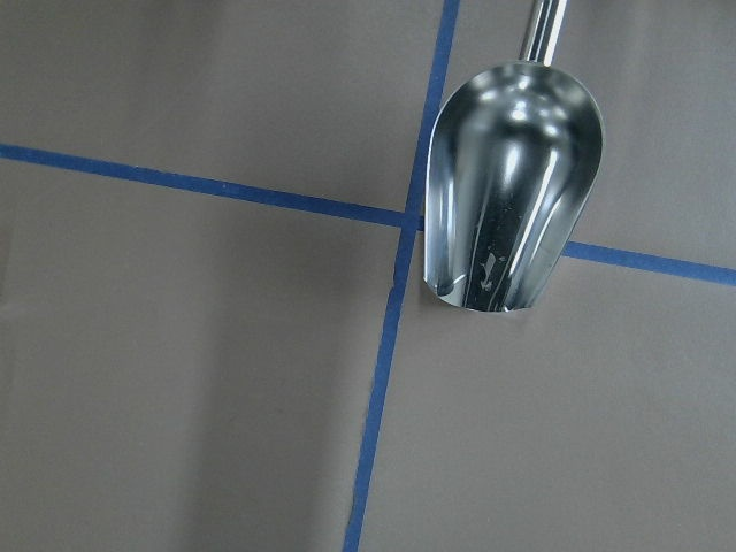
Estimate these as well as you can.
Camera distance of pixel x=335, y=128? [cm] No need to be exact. 35 centimeters.
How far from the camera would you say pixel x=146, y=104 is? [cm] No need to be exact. 36 centimeters.
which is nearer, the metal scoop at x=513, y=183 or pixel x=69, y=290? The metal scoop at x=513, y=183.
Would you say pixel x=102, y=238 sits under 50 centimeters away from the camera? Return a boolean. True
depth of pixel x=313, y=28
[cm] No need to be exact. 35 centimeters.
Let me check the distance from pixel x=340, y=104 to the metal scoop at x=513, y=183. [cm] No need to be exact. 13 centimeters.
